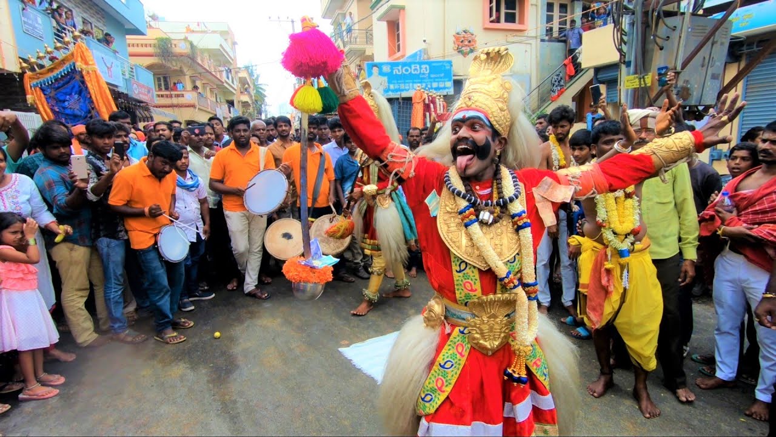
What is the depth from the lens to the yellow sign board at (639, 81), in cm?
491.0
